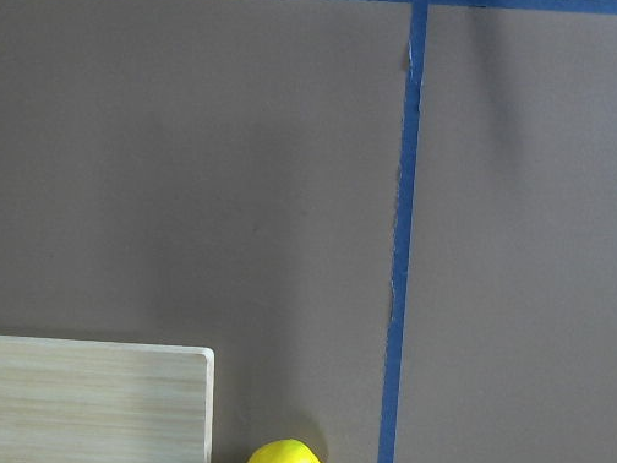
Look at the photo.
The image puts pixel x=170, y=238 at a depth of 37.0 centimetres.
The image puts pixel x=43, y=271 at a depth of 37.9 centimetres.
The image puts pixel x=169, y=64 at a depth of 36.7 centimetres.
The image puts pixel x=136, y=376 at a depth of 36.4 centimetres.
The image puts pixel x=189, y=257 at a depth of 37.0 centimetres.
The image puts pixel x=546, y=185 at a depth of 34.7 centimetres.
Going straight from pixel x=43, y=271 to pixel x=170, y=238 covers 8.7 centimetres.
